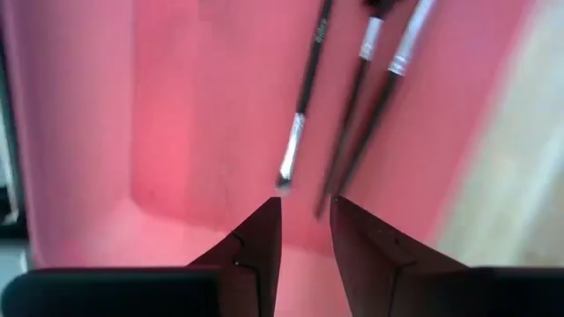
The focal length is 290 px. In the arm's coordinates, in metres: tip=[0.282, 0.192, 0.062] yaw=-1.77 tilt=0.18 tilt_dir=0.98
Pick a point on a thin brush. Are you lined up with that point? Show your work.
Thin brush: pixel (286, 167)
Spot straight below the gripper: (319, 159)
Error right in the picture ~ -0.020 m
Error up in the picture ~ -0.006 m
Picture right, in the arm's axes = (cos(yaw), sin(yaw)) = (cos(-1.77), sin(-1.77)) = (-0.198, -0.980)
Picture up, in the arm's axes = (-sin(yaw), cos(yaw)) = (0.980, -0.198)
Move = error right * picture right + error up * picture up = -0.020 * (-0.198, -0.980) + (-0.006) * (0.980, -0.198) = (-0.002, 0.021) m
Goal = tip + move = (0.282, 0.192) + (-0.002, 0.021) = (0.280, 0.213) m
Length of the move = sqrt((-0.002)**2 + 0.021**2) = 0.021 m
Lined up (within 0.02 m)? 0.021 >= 0.02, so no
